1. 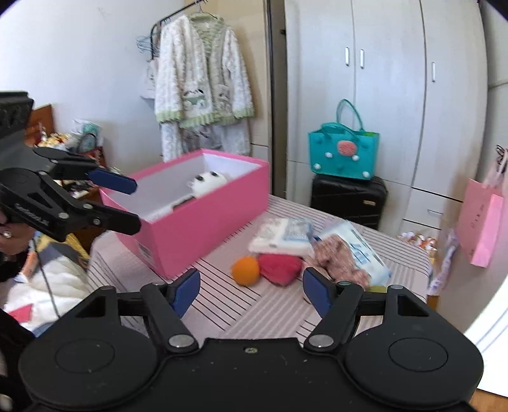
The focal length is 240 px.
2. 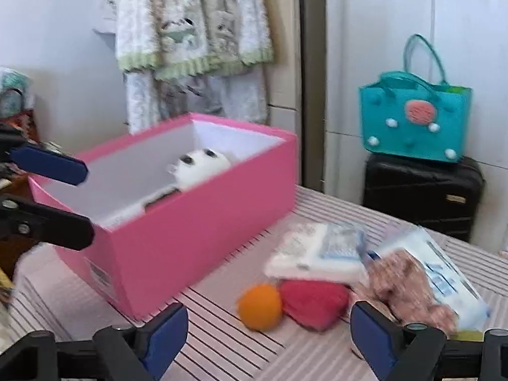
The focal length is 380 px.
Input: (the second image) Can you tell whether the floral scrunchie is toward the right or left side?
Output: Right.
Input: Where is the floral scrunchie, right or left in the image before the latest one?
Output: Right.
